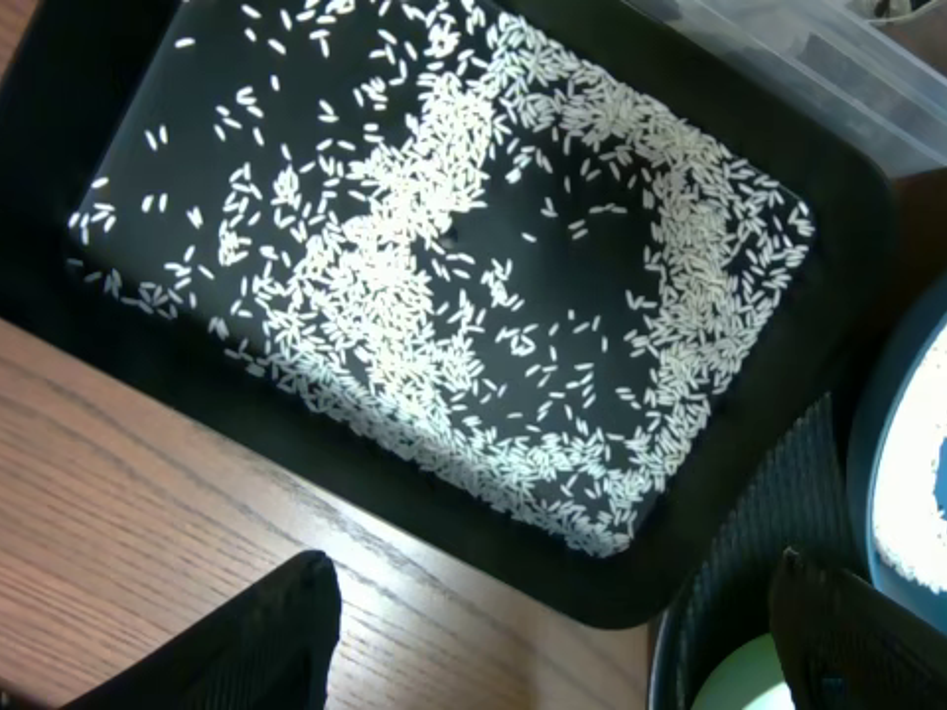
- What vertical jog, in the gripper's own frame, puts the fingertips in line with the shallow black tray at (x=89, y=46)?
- 7.2 centimetres up
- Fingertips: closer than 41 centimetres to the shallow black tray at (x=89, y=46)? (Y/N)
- Y
